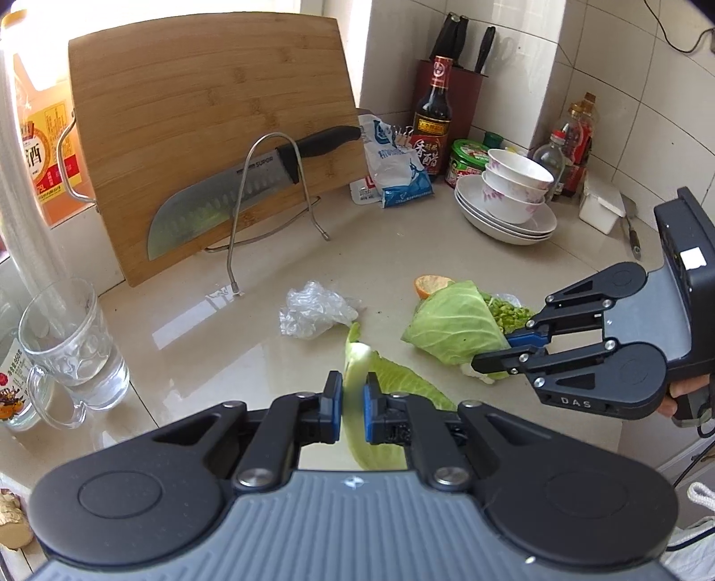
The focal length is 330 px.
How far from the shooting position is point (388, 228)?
0.467 metres

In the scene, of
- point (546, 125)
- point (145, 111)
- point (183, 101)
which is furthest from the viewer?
point (546, 125)

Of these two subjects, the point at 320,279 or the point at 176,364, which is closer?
the point at 176,364

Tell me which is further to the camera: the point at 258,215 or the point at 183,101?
the point at 258,215

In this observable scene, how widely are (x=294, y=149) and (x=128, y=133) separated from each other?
17.8 centimetres

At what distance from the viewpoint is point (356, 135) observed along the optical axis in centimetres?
39.9

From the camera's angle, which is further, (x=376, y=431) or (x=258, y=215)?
(x=258, y=215)

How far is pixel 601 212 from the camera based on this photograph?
57.2 cm

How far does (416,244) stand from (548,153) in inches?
14.23

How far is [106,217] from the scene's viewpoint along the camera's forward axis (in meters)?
0.223

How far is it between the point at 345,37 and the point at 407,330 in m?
0.503

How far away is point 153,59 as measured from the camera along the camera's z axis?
8.17 inches

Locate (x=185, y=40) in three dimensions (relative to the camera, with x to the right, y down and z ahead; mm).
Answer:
(-167, -258, 221)

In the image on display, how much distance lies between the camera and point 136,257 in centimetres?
25.4

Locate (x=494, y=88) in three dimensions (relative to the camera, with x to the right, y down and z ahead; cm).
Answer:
(29.3, -44.3, 54.5)

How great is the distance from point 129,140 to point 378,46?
44.7cm

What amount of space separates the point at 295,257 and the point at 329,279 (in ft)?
0.190

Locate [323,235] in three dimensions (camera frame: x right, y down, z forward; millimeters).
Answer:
(-40, -86, 430)

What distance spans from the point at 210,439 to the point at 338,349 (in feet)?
0.787

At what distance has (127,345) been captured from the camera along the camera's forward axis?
0.279 metres

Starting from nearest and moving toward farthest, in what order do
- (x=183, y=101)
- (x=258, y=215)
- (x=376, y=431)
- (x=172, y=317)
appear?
(x=376, y=431), (x=183, y=101), (x=172, y=317), (x=258, y=215)

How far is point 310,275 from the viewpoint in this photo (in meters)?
0.380

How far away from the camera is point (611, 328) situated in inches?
6.48
